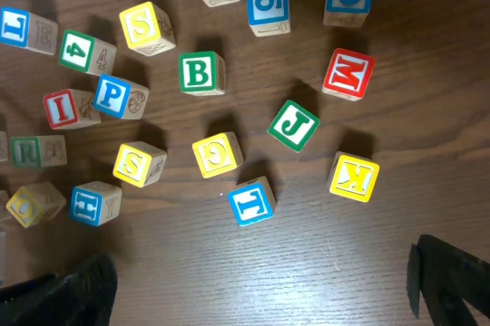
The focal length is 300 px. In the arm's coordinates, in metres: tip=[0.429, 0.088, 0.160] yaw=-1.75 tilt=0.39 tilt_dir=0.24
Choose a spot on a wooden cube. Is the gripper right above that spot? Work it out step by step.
Wooden cube: at (141, 161)
Going straight down, the gripper lands at: (288, 188)
Gap right in the picture ≈ -0.122 m
Gap up in the picture ≈ 0.024 m
Picture right, in the arm's axes = (cos(yaw), sin(yaw)) = (cos(-1.75), sin(-1.75)) = (-0.178, -0.984)
Picture up, in the arm's axes = (-sin(yaw), cos(yaw)) = (0.984, -0.178)
Move = gap right × picture right + gap up × picture up = -0.122 × (-0.178, -0.984) + 0.024 × (0.984, -0.178) = (0.045, 0.116) m
Goal = tip + move = (0.429, 0.088) + (0.045, 0.116) = (0.474, 0.204) m
Distance to move = √(0.045² + 0.116²) = 0.124 m
Lined up (within 0.02 m)? 0.124 ≥ 0.02, so no
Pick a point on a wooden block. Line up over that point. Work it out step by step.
Wooden block: at (27, 31)
Going straight down, the gripper lands at: (288, 188)
Gap right in the picture ≈ -0.223 m
Gap up in the picture ≈ 0.134 m
Picture right, in the arm's axes = (cos(yaw), sin(yaw)) = (cos(-1.75), sin(-1.75)) = (-0.178, -0.984)
Picture up, in the arm's axes = (-sin(yaw), cos(yaw)) = (0.984, -0.178)
Move = gap right × picture right + gap up × picture up = -0.223 × (-0.178, -0.984) + 0.134 × (0.984, -0.178) = (0.172, 0.196) m
Goal = tip + move = (0.429, 0.088) + (0.172, 0.196) = (0.601, 0.284) m
Distance to move = √(0.172² + 0.196²) = 0.261 m
Lined up already (within 0.02 m)? 0.261 ≥ 0.02, so no
